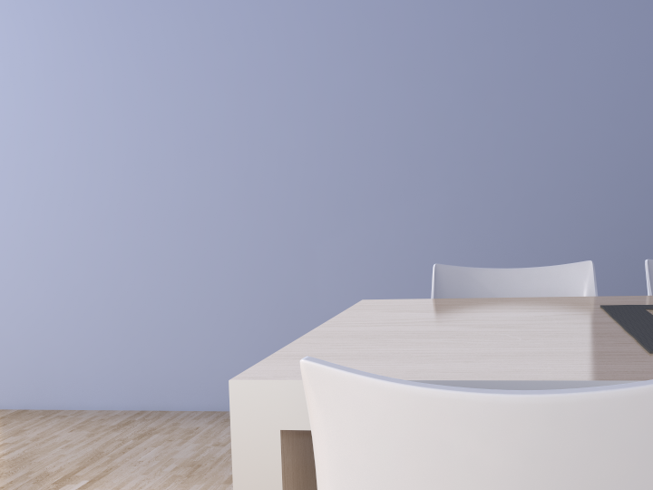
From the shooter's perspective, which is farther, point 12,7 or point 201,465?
point 12,7

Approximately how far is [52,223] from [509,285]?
2675 mm

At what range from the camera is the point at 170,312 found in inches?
158

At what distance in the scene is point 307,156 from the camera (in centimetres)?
383

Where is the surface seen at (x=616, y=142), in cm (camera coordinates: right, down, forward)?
(129, -46, 351)

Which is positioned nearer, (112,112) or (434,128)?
(434,128)

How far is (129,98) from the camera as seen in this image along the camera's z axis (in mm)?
4016

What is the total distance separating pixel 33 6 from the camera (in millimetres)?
4107

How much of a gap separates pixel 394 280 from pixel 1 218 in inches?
80.1

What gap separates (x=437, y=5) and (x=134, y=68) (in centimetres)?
150

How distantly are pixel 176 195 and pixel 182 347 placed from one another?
749 mm

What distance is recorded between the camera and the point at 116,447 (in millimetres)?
3411

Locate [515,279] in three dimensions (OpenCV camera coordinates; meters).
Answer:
(0.54, 0.10, 2.25)

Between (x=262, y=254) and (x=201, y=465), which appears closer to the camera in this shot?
(x=201, y=465)

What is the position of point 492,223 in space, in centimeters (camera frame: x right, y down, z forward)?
(76, -10, 365)

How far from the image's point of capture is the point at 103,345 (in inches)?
161

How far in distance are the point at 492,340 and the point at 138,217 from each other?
2.98m

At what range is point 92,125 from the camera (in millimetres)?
4065

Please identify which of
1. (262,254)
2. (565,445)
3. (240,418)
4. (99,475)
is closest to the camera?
(565,445)

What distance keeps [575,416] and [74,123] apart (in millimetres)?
3766

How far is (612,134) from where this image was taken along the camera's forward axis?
3.52m

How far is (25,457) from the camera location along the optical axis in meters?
3.33

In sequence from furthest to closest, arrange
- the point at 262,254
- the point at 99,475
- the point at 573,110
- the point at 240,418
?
the point at 262,254
the point at 573,110
the point at 99,475
the point at 240,418
